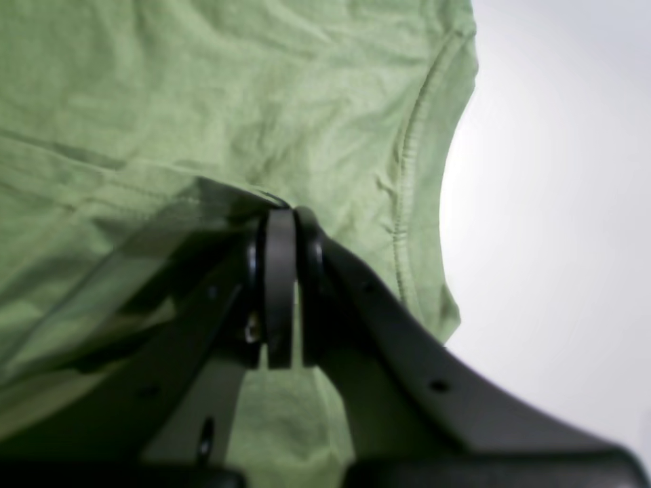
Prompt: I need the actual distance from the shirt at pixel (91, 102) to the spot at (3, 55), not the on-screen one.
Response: 0.032m

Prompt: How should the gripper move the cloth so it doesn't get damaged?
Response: Lift slowly, without yanking the seams.

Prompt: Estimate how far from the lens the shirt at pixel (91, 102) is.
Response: 0.133m

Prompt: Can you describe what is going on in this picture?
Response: A black gripper reaches in from the bottom and its tips meet at a fold of green fabric. The fabric has stitched seams and some wrinkles, and it lies on a plain white surface.

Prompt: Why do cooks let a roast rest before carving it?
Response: So it keeps more of its juices.

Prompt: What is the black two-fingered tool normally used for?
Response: Gripping and moving objects.

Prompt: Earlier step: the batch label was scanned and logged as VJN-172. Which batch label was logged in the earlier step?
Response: The batch label logged was VJN-172.

